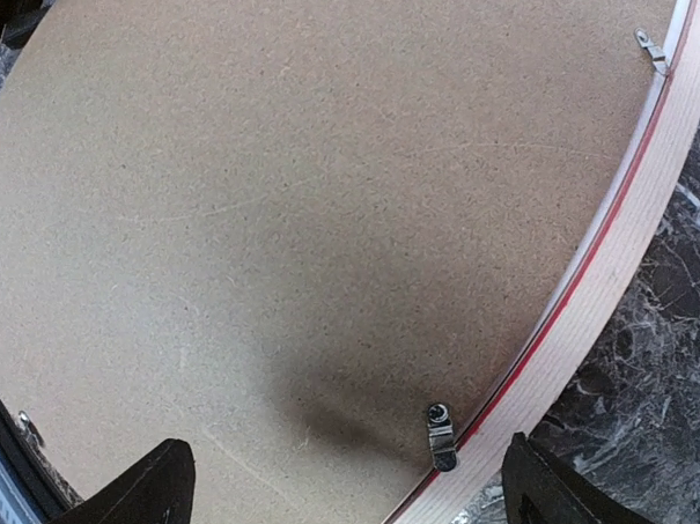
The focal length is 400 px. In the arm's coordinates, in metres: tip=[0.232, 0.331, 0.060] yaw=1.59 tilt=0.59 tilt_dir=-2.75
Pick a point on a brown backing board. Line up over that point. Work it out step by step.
Brown backing board: pixel (289, 216)
Going straight down, the gripper lands at: (371, 428)
Gap right in the image ≈ -0.028 m
Gap up in the image ≈ 0.073 m
Image right, in the arm's axes = (cos(yaw), sin(yaw)) = (cos(1.59), sin(1.59)) = (-0.019, 1.000)
Image up, in the arm's axes = (-sin(yaw), cos(yaw)) = (-1.000, -0.019)
Move = gap right × image right + gap up × image up = -0.028 × (-0.019, 1.000) + 0.073 × (-1.000, -0.019) = (-0.072, -0.029) m
Goal = tip + move = (0.232, 0.331) + (-0.072, -0.029) = (0.160, 0.302) m
Distance to move = √((-0.072)² + (-0.029)²) = 0.078 m
Lined up before the move (within 0.02 m)? 0.078 ≥ 0.02, so no
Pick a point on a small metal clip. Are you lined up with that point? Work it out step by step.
Small metal clip: pixel (441, 432)
Going straight down, the gripper lands at: (371, 428)
Gap right in the image ≈ 0.023 m
Gap up in the image ≈ 0.000 m
Image right, in the arm's axes = (cos(yaw), sin(yaw)) = (cos(1.59), sin(1.59)) = (-0.019, 1.000)
Image up, in the arm's axes = (-sin(yaw), cos(yaw)) = (-1.000, -0.019)
Move = gap right × image right + gap up × image up = 0.023 × (-0.019, 1.000) + 0.000 × (-1.000, -0.019) = (0.000, 0.023) m
Goal = tip + move = (0.232, 0.331) + (0.000, 0.023) = (0.232, 0.354) m
Distance to move = √(0.000² + 0.023²) = 0.023 m
Lined up (within 0.02 m)? 0.023 ≥ 0.02, so no
